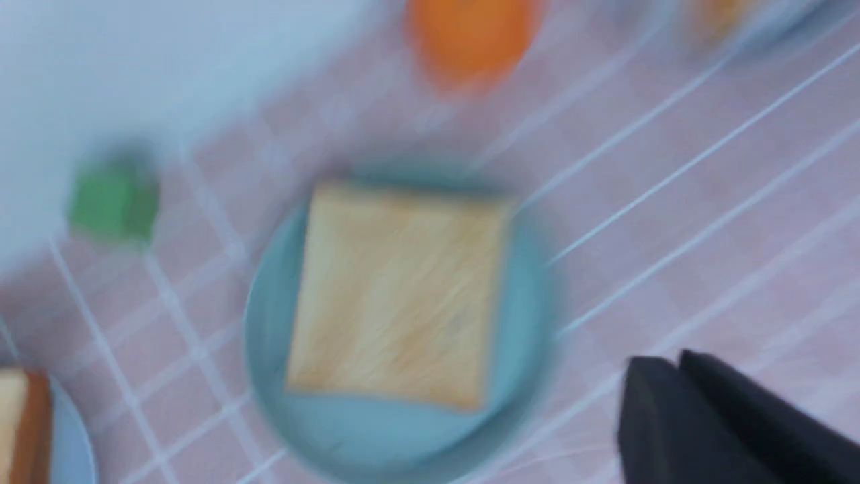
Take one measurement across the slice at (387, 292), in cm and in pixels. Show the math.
Real span ~ 11.0 cm
Edge pixels: (302, 280), (494, 308)
Apparent span = sqrt((494 - 302)**2 + (308 - 280)**2) = 194 px
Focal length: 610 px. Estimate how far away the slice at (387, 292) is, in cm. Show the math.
Distance from the camera = focal length * real span / apparent span = 610 * 11.0 / 194 = 34.6 cm
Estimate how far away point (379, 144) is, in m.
0.428
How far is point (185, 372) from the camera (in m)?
0.389
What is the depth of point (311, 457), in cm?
36.4
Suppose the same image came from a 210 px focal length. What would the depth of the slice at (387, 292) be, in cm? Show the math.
Distance from the camera = focal length * real span / apparent span = 210 * 11.0 / 194 = 11.9 cm
